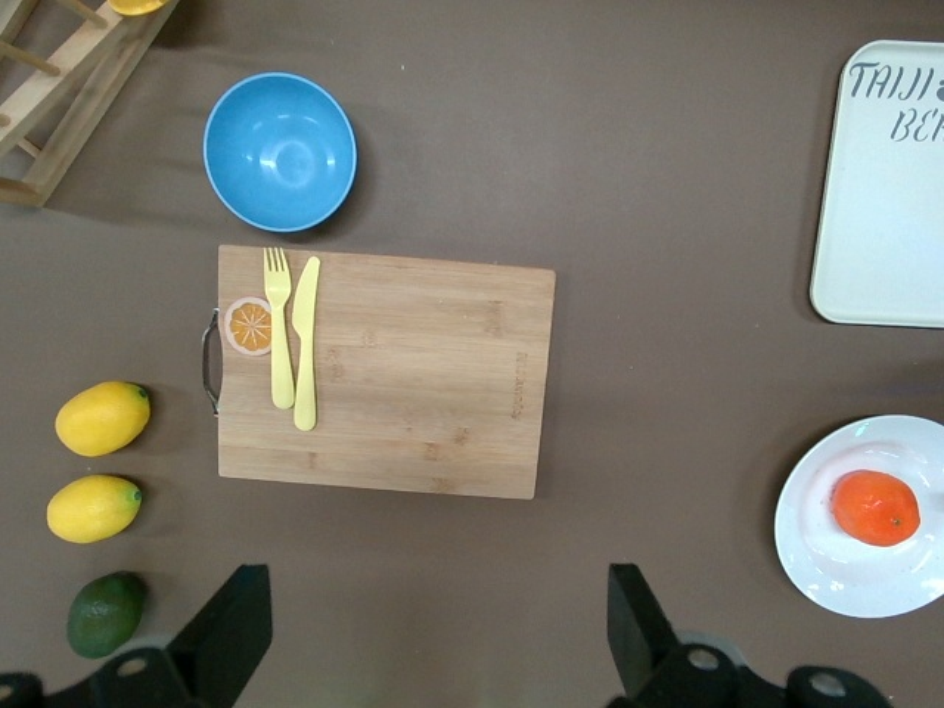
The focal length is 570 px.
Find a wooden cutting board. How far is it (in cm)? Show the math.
Position in the image: (431, 347)
Edge pixels: (223, 359), (545, 385)
Span in the image = √((545 - 223)² + (385 - 359)²) = 323 px
Real span ≈ 32.3 cm
Distance from the camera = focal length · real span / span in the image = 570 · 32.3 / 323 = 57.0 cm
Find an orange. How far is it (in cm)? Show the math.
Position in the image: (873, 505)
Edge pixels: (860, 540), (891, 476)
Span in the image = √((891 - 860)² + (540 - 476)²) = 71 px
Real span ≈ 7.2 cm
Distance from the camera = focal length · real span / span in the image = 570 · 7.2 / 71 = 57.8 cm
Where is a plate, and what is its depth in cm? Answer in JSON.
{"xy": [853, 578], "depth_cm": 62.2}
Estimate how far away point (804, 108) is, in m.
0.549
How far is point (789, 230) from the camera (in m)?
0.568
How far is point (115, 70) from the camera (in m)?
0.525
